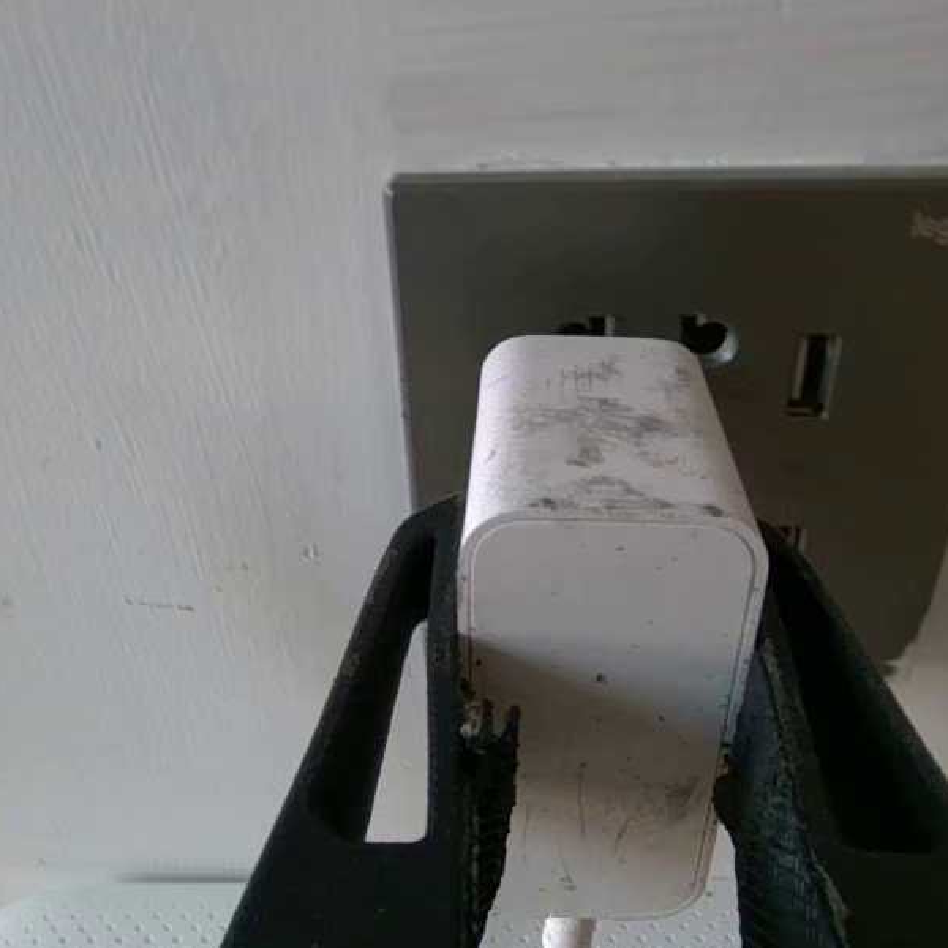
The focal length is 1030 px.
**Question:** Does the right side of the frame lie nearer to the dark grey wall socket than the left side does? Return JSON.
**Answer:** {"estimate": "yes"}

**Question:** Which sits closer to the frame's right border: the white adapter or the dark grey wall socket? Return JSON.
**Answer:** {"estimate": "the dark grey wall socket"}

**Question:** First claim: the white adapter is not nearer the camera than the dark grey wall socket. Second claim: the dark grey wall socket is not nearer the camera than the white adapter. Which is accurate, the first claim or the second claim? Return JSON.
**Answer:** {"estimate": "the second claim"}

